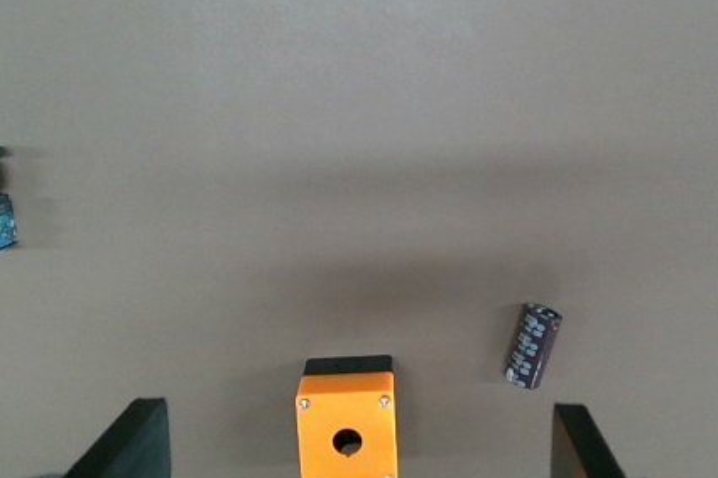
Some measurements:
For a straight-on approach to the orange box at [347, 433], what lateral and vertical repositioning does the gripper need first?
left by 1.3 inches and down by 6.7 inches
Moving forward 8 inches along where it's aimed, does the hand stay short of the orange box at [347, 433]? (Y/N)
Y
